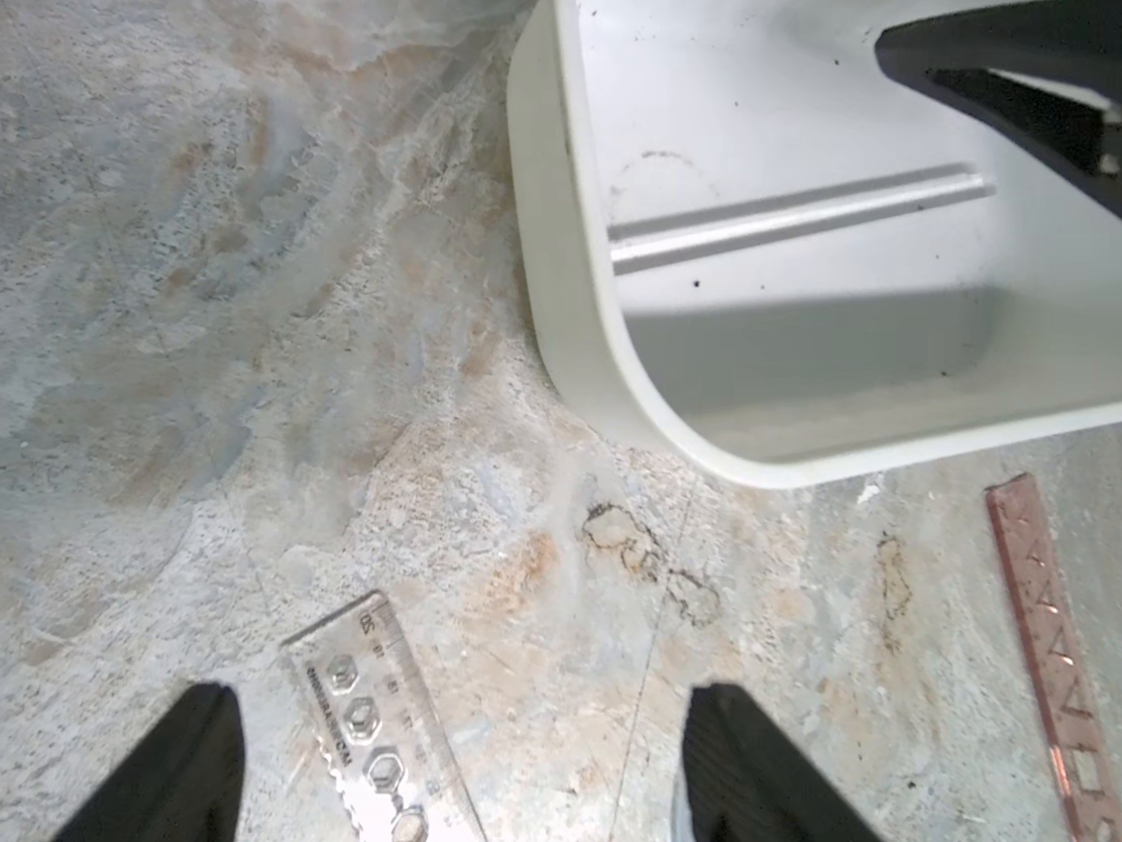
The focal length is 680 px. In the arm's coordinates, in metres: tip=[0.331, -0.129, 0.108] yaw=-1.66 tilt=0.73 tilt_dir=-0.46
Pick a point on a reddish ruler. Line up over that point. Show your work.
Reddish ruler: pixel (1044, 623)
Going straight down, the gripper lands at: (352, 600)
Gap right in the picture ≈ 0.280 m
Gap up in the picture ≈ -0.023 m
Picture right, in the arm's axes = (cos(yaw), sin(yaw)) = (cos(-1.66), sin(-1.66)) = (-0.089, -0.996)
Picture up, in the arm's axes = (-sin(yaw), cos(yaw)) = (0.996, -0.089)
Move = gap right · picture right + gap up · picture up = 0.280 · (-0.089, -0.996) + (-0.023) · (0.996, -0.089) = (-0.048, -0.277) m
Goal = tip + move = (0.331, -0.129) + (-0.048, -0.277) = (0.283, -0.406) m
Length of the move = √((-0.048)² + (-0.277)²) = 0.281 m
Already lined up (within 0.02 m)? 0.281 ≥ 0.02, so no
